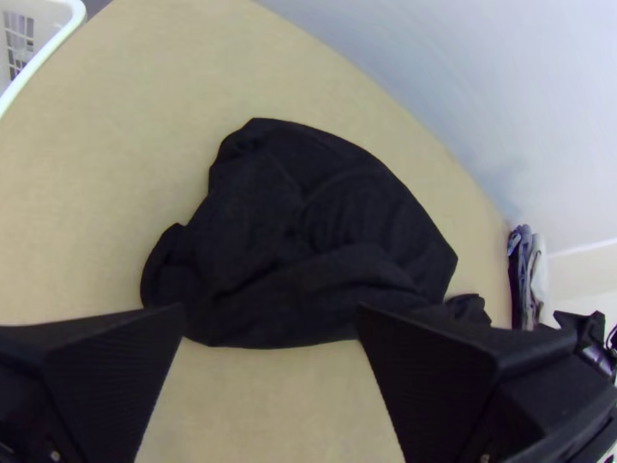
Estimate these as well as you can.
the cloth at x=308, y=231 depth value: 27.6 cm
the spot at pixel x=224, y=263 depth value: 19.9 cm
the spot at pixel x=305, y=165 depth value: 28.9 cm
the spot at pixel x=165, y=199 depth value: 21.3 cm
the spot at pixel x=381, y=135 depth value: 39.9 cm
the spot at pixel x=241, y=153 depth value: 22.7 cm
